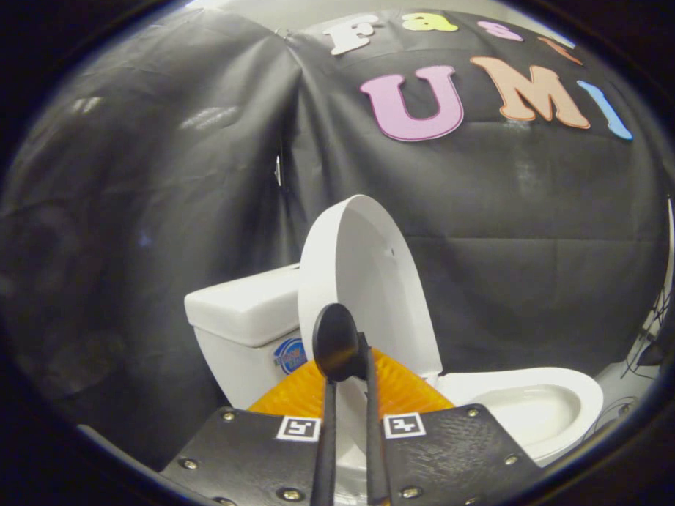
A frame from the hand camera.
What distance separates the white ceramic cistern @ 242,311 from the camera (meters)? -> 0.152 m.
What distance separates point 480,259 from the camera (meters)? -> 0.489 m.
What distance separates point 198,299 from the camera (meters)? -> 0.183 m.
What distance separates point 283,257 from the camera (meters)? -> 0.555 m.
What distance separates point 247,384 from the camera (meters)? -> 0.177 m.
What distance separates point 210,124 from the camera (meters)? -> 0.455 m.
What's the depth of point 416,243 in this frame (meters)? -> 0.562 m.
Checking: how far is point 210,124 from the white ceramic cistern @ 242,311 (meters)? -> 0.572 m.
